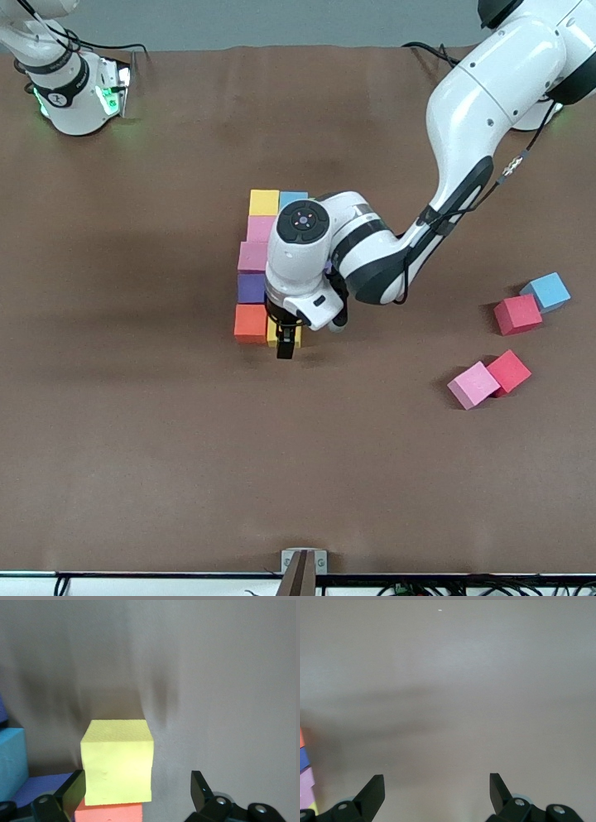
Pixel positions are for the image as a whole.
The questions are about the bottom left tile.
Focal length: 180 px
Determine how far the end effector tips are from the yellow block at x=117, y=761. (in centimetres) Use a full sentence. The yellow block at x=117, y=761 sits 3 centimetres from the gripper's fingertips.
